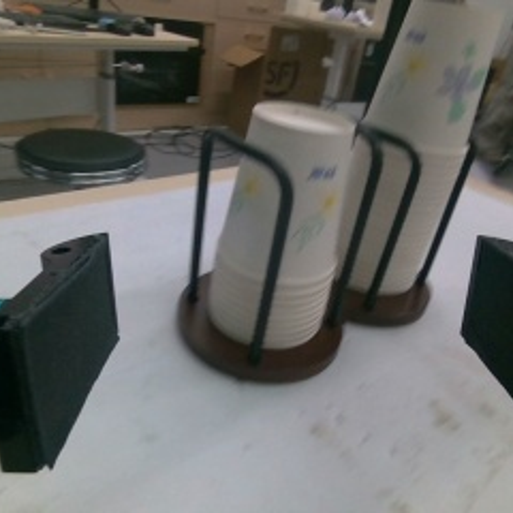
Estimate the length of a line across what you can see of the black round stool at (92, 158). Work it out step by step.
Actual size ≈ 28.8 cm
Edges: (18, 158), (144, 158)
Apparent size = 144 − 18 = 126 px
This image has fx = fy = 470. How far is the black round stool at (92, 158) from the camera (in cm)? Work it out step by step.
Depth = focal length × actual size ÷ apparent size = 470 × 28.8 ÷ 126 = 107.4 cm
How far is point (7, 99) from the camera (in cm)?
164.2
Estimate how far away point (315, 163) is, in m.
0.22
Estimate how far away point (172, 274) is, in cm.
34.3
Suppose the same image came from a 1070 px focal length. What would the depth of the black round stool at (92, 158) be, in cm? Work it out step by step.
Depth = focal length × actual size ÷ apparent size = 1070 × 28.8 ÷ 126 = 244.6 cm
